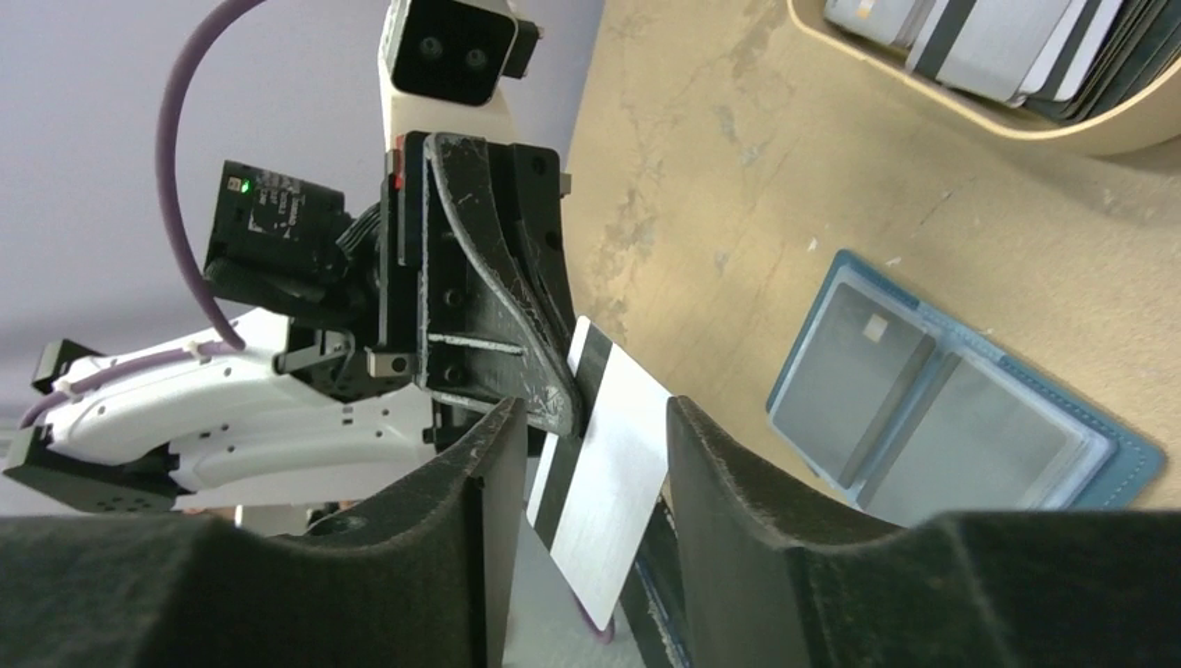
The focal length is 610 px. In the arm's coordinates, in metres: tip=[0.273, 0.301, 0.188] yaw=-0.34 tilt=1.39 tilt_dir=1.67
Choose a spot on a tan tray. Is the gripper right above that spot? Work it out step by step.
Tan tray: pixel (1142, 121)
Where the gripper would land: (1026, 423)
Error right in the picture ≈ 0.058 m
Error up in the picture ≈ 0.081 m
Picture right, in the arm's axes = (cos(yaw), sin(yaw)) = (cos(-0.34), sin(-0.34)) = (0.943, -0.333)
Picture up, in the arm's axes = (-sin(yaw), cos(yaw)) = (0.333, 0.943)
Move = error right × picture right + error up × picture up = 0.058 × (0.943, -0.333) + 0.081 × (0.333, 0.943) = (0.082, 0.057) m
New position = tip + move = (0.273, 0.301) + (0.082, 0.057) = (0.355, 0.358) m
Length of the move = √(0.082² + 0.057²) = 0.100 m
Lined up (within 0.02 m)? 0.100 ≥ 0.02, so no
